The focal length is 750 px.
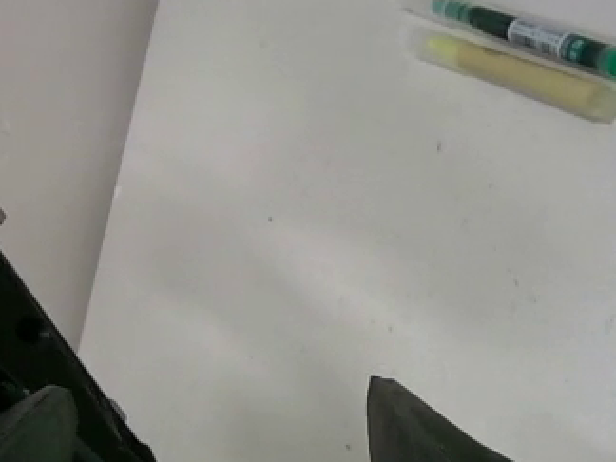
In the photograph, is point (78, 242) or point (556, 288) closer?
point (556, 288)

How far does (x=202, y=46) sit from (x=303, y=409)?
32.6cm

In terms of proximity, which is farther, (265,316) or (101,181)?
(101,181)

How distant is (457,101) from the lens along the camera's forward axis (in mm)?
339

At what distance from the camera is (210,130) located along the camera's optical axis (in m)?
0.562

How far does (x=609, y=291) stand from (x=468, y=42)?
0.427 feet

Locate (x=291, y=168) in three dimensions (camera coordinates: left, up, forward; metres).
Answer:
(0.010, 0.036, 0.450)

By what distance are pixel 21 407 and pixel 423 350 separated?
23.0 centimetres

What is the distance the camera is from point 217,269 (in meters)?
0.516

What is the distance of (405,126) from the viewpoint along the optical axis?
14.38 inches

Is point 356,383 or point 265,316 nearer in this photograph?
point 356,383

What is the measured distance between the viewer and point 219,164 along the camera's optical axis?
539 millimetres

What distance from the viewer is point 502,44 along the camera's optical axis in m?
0.318

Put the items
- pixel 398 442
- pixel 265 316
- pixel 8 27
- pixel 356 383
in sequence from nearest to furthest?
pixel 398 442 < pixel 356 383 < pixel 265 316 < pixel 8 27

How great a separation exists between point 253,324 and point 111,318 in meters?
0.281

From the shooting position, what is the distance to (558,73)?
0.288 m

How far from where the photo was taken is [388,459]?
0.125 m

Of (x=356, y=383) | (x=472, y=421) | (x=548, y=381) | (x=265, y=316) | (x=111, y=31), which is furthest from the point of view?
(x=111, y=31)

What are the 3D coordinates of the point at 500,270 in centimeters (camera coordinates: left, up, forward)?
(-7.5, -1.6, 30.0)

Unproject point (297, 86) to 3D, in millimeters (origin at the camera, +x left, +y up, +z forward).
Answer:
(7, 86, 462)

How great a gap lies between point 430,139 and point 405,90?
3.5 cm

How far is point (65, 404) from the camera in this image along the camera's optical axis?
0.437 ft

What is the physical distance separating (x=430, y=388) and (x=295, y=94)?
21.3 cm
